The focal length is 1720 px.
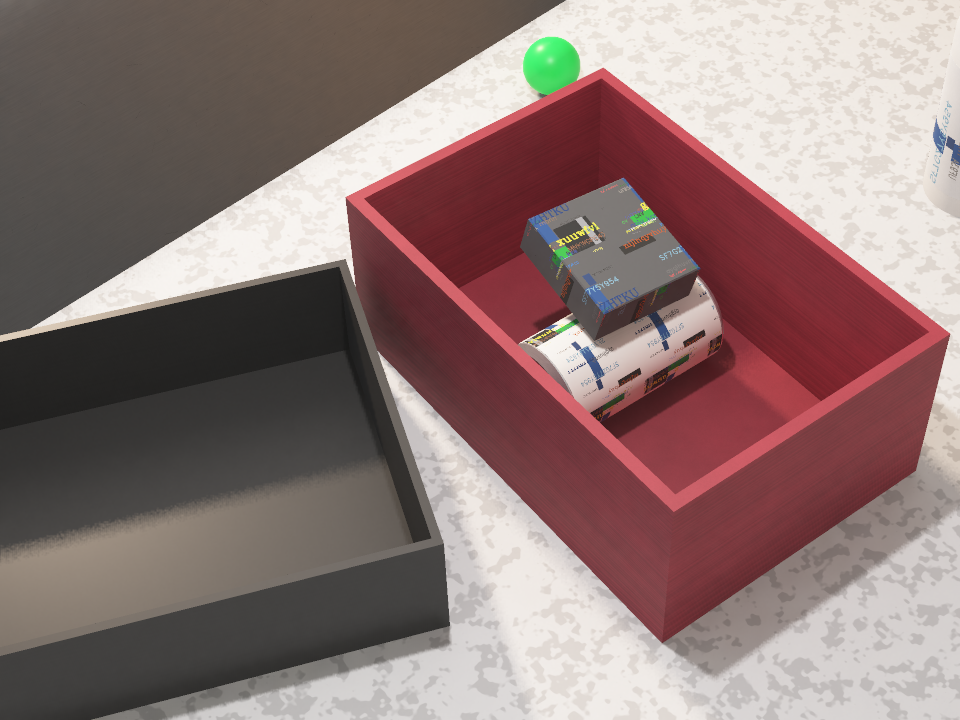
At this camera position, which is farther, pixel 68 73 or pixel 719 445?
pixel 68 73

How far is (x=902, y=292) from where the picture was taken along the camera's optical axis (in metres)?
1.135

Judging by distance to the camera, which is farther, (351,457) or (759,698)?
(351,457)

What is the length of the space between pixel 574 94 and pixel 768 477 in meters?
0.310

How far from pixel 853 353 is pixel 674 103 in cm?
32.5

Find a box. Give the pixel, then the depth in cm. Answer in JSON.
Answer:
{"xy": [609, 258], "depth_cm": 101.6}

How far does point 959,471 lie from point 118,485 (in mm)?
506

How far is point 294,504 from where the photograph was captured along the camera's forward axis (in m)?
1.027

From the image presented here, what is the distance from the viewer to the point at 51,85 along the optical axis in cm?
134.2

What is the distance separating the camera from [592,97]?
1111 mm

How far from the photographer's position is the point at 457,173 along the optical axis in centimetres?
107.4

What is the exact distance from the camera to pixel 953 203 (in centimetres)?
117.7

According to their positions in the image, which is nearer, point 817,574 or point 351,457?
point 817,574

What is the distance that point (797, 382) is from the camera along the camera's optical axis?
3.546 ft

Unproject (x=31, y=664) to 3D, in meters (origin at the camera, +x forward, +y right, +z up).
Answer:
(0.885, -0.230, -0.156)

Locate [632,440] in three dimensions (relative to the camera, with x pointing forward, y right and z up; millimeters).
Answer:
(1053, 93, -49)

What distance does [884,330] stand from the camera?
981mm

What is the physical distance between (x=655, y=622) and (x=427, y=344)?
21.8 cm
